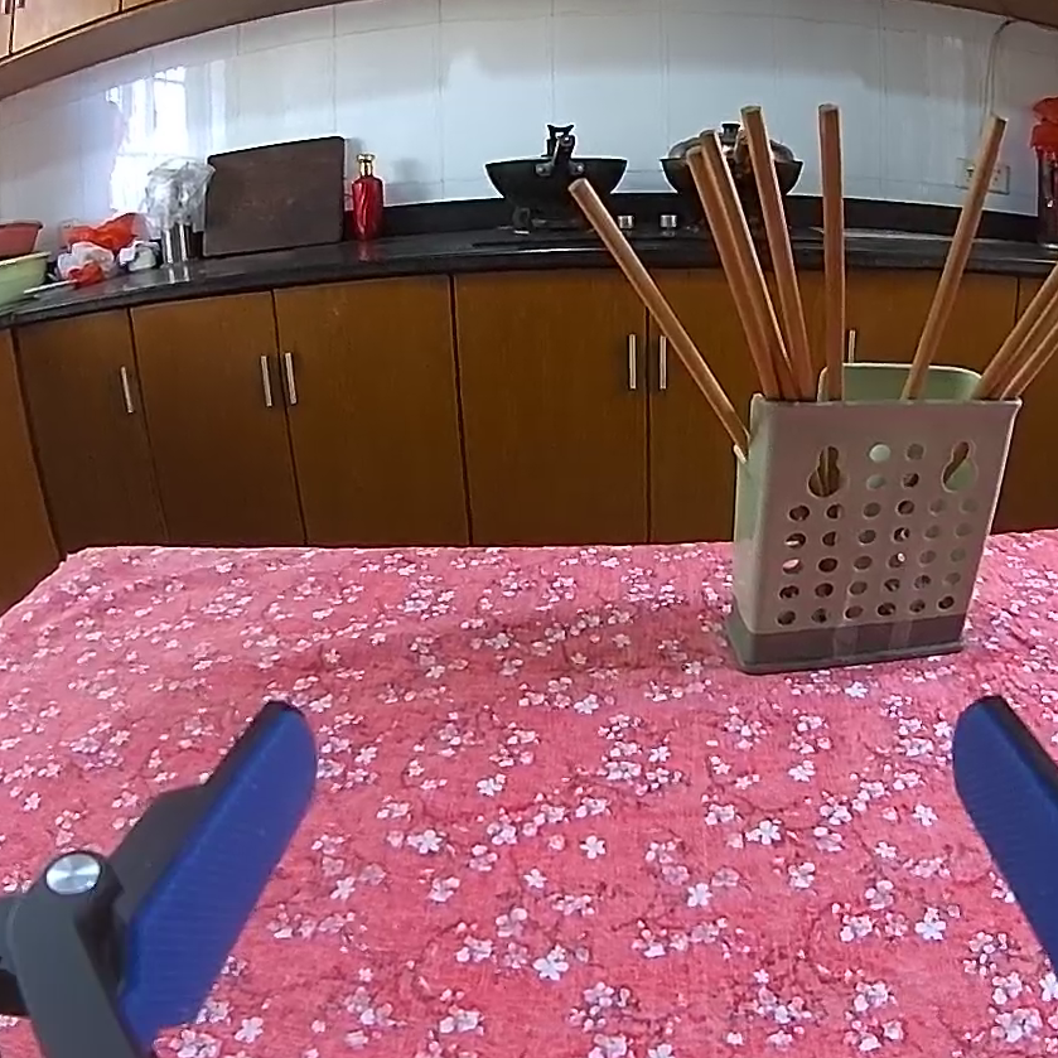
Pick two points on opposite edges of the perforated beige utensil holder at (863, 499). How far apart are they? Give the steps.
Physical size ≈ 15.5 cm
Opposite edges: (862, 662), (883, 365)
Apparent size = √((883 − 862)² + (662 − 365)²) = 298 px
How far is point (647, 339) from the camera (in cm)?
148.3
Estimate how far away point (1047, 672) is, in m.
0.363
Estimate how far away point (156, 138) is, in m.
1.763
